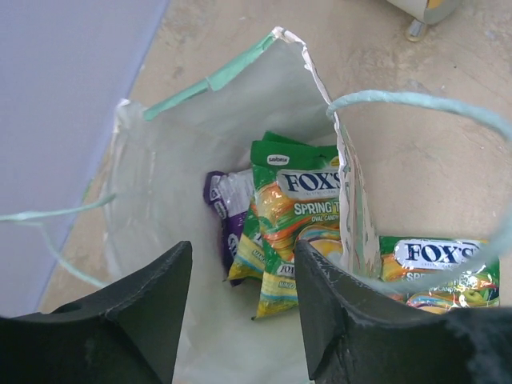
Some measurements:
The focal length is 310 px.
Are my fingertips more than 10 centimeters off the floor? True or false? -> True.
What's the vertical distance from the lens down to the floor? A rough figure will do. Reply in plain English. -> The lens's height over the floor is 42 centimeters.
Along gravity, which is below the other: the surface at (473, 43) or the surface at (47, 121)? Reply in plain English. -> Of the surface at (473, 43) and the surface at (47, 121), the surface at (473, 43) is lower.
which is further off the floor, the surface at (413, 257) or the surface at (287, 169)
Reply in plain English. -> The one that's higher is the surface at (287, 169).
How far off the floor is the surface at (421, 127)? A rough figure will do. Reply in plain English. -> Relative to the floor, the height of the surface at (421, 127) is 0 centimeters.
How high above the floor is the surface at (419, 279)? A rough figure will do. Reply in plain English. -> Measured up from the floor, the surface at (419, 279) is at 3 centimeters.
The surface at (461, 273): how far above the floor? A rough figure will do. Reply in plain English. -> Relative to the floor, the height of the surface at (461, 273) is 2 centimeters.
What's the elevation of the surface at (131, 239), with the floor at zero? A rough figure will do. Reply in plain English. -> Measured up from the floor, the surface at (131, 239) is at 20 centimeters.
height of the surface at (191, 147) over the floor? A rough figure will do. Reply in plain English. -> The surface at (191, 147) is 16 centimeters above the floor.
